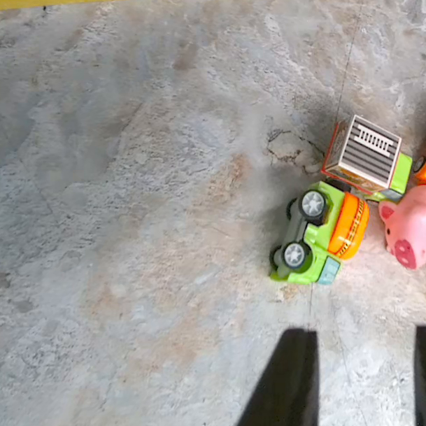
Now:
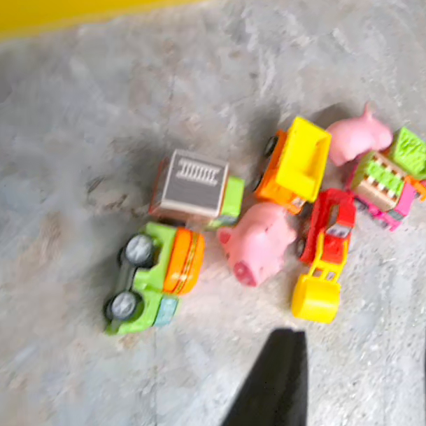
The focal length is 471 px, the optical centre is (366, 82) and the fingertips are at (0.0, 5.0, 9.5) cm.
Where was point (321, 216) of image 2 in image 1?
out of view
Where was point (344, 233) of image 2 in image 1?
out of view
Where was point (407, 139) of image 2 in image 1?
out of view
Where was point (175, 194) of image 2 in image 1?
[351, 158]
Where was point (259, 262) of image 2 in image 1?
[422, 245]
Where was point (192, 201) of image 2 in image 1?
[365, 168]
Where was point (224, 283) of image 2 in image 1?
[378, 259]
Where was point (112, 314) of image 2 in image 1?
[281, 261]
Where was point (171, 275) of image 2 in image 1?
[336, 237]
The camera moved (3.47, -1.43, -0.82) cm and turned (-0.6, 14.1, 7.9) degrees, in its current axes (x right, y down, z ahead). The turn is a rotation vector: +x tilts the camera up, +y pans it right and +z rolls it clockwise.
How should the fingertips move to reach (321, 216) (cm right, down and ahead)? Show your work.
Match in image 1: out of view, so can't triangulate
Depth by eye ≈ 28.3 cm
Right of the camera ≈ -2.7 cm
Down from the camera ≈ 7.5 cm
Offset = (right, down, depth) - fingertips = (-2.7, 7.5, 28.3) - (0.0, 5.0, 9.5) = (-2.7, 2.5, 18.8) cm
Would closing now pinch that exact spot? no
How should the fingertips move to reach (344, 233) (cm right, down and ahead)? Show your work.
Match in image 1: out of view, so can't triangulate
Depth by eye ≈ 28.0 cm
Right of the camera ≈ -1.3 cm
Down from the camera ≈ 8.4 cm
Offset = (right, down, depth) - fingertips = (-1.3, 8.4, 28.0) - (0.0, 5.0, 9.5) = (-1.3, 3.4, 18.5) cm
Would closing now pinch that exact spot? no
